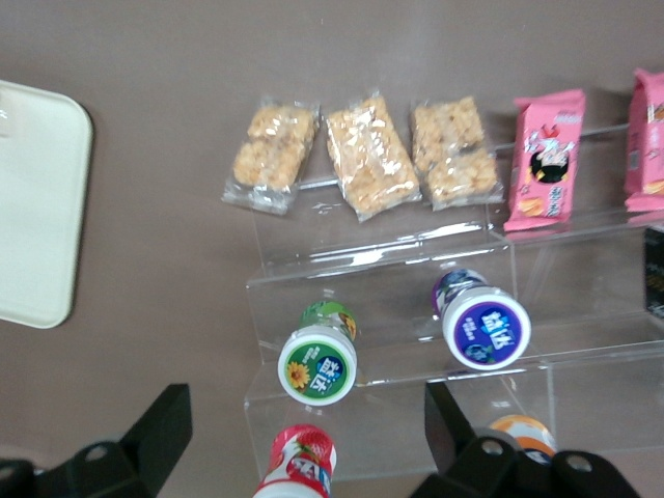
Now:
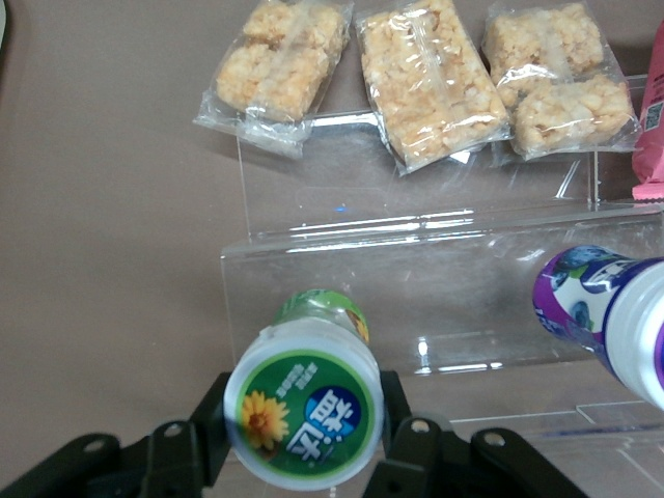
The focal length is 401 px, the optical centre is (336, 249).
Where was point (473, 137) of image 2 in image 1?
[399, 198]
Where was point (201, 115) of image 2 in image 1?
[226, 193]
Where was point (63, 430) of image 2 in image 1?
[152, 394]
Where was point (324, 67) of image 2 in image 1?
[301, 155]
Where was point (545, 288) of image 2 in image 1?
[434, 297]
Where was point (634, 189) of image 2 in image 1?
[505, 224]
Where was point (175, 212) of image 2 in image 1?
[212, 248]
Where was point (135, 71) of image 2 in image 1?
[177, 156]
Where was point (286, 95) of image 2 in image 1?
[278, 180]
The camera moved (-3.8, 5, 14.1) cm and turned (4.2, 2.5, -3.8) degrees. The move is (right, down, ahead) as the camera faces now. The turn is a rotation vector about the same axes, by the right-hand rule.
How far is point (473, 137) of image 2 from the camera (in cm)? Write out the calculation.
Match in image 1: (399, 198)
Lens distortion: small
With the camera's turn undone = (399, 198) rotated by (-4.2, -2.5, 3.8) degrees = (383, 231)
Shift in y = 231 - 137 = 94 px
Pixels from centre = 231 - 249 = -18 px
Depth = (focal length * move down - pixels from centre * move ahead) / shift = (401 * 5 - (-18) * 14.1) / 94 = (2005 - (-253.8)) / 94 = 2258.8 / 94 = 24.0 cm
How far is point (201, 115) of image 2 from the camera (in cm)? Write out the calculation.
Match in image 1: (226, 193)
Lens distortion: small
With the camera's turn undone = (226, 193) rotated by (-4.2, -2.5, 3.8) degrees = (211, 214)
Shift in y = 214 - 115 = 99 px
Pixels from centre = 214 - 249 = -35 px
Depth = (focal length * move down - pixels from centre * move ahead) / shift = (401 * 5 - (-35) * 14.1) / 99 = (2005 - (-493.5)) / 99 = 2498.5 / 99 = 25.2 cm
